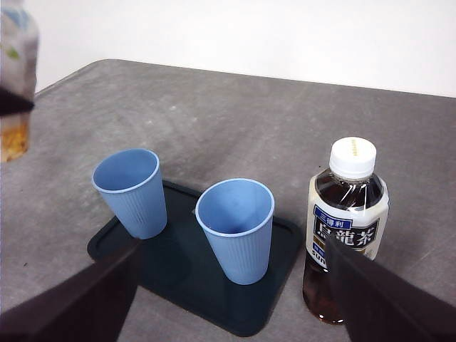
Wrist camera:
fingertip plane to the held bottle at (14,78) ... 4.6 inches
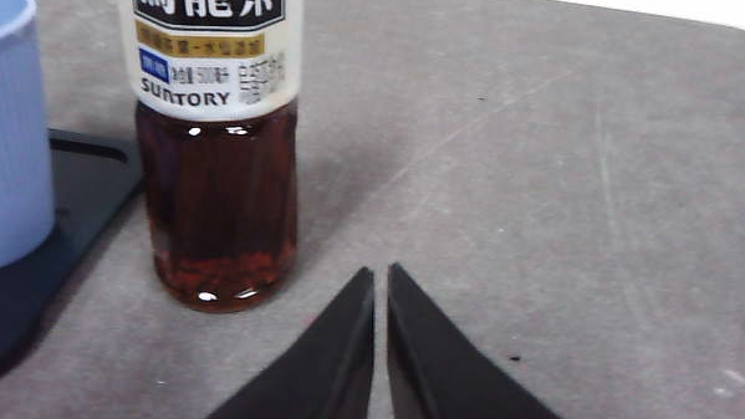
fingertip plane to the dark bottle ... 3.1 inches
